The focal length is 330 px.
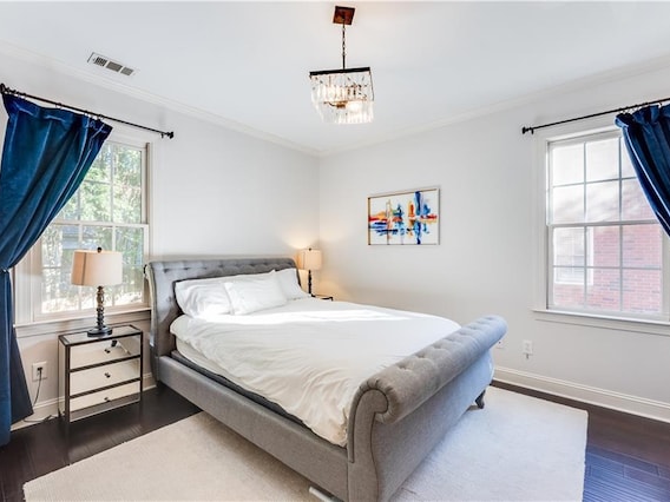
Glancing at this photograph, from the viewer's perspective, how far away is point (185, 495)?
1771 mm

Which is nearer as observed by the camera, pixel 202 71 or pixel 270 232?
pixel 202 71

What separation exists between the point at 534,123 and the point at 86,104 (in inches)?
157

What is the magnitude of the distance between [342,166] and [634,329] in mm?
3598

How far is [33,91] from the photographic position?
252 centimetres

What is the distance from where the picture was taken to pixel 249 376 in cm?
206

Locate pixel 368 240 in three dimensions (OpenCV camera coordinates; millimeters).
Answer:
(451, -133, 4358)

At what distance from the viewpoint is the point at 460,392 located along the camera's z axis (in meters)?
2.12

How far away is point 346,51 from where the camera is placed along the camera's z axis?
7.88 feet

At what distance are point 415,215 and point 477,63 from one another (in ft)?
5.60

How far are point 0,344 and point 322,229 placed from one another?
3545 mm

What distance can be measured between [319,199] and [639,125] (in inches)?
141

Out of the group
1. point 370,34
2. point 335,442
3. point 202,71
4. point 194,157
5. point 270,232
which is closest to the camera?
point 335,442

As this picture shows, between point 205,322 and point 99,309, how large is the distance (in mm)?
827

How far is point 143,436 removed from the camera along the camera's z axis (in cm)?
233

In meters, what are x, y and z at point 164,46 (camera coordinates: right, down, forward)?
(-1.23, -1.48, 2.38)

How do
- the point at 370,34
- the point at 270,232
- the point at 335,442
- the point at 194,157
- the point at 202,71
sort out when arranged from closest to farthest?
1. the point at 335,442
2. the point at 370,34
3. the point at 202,71
4. the point at 194,157
5. the point at 270,232

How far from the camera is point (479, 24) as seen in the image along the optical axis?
2.12 metres

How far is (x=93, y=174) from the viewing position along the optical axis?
284 cm

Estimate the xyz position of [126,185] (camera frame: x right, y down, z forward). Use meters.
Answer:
(-1.94, -0.61, 3.07)

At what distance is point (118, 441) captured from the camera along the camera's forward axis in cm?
228

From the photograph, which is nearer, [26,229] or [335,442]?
[335,442]

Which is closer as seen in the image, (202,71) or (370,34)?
(370,34)
